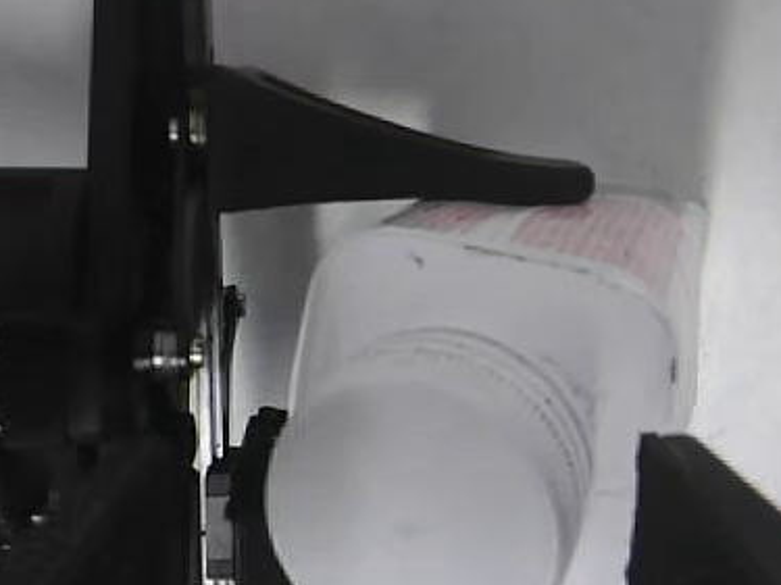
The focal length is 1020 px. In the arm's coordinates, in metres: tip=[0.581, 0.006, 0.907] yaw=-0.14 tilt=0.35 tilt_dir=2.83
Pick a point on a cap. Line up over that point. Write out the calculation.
Cap: at (421, 517)
Where the gripper would land: (409, 508)
Gap right in the picture ≈ 0.002 m
Gap up in the picture ≈ -0.001 m
Picture right, in the arm's axes = (cos(yaw), sin(yaw)) = (cos(-0.14), sin(-0.14)) = (0.990, -0.140)
Picture up, in the arm's axes = (-sin(yaw), cos(yaw)) = (0.140, 0.990)
Move = gap right × picture right + gap up × picture up = 0.002 × (0.990, -0.140) + (-0.001) × (0.140, 0.990) = (0.002, -0.001) m
Target = tip + move = (0.581, 0.006) + (0.002, -0.001) = (0.583, 0.005) m
Length of the move = √(0.002² + (-0.001)²) = 0.002 m
Already lined up (within 0.02 m)? 0.002 < 0.02, so yes
